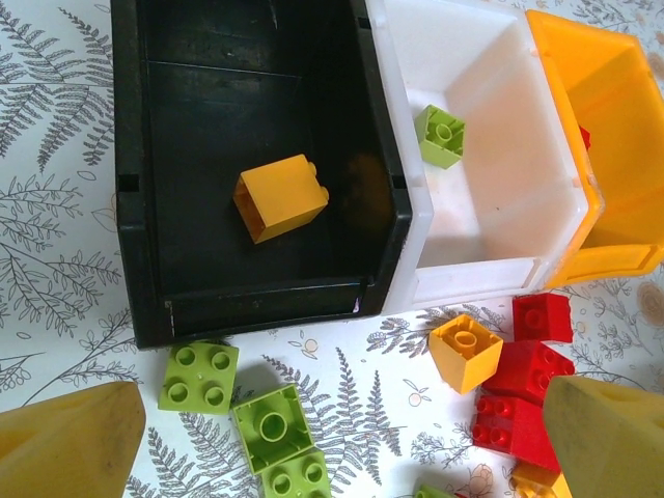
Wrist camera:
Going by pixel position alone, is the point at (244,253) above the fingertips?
Yes.
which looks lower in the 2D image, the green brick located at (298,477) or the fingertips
In the 2D image, the green brick located at (298,477) appears lower than the fingertips.
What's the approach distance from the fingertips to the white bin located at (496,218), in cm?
19.6 cm from the fingertips.
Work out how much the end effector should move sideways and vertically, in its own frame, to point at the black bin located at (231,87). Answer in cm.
The sideways and vertical offset from the gripper's axis to the black bin located at (231,87) is 6.8 cm to the left and 5.3 cm up.
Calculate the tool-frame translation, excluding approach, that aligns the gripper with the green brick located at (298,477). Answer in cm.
The gripper should go 2.0 cm to the left and 10.9 cm down.
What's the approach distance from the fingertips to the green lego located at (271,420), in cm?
7.0 cm from the fingertips.
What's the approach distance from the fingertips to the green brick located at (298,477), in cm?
5.5 cm from the fingertips.
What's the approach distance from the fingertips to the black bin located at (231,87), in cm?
20.4 cm from the fingertips.
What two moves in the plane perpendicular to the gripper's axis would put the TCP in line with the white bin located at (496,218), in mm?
To line the gripper up with the white bin located at (496,218) in its own frame, it should move 111 mm to the right and 32 mm down.
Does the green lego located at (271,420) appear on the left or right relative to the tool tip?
Left, no doubt.
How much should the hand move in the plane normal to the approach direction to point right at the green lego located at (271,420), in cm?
To line the gripper up with the green lego located at (271,420) in its own frame, it should move 3.3 cm to the left and 8.8 cm down.
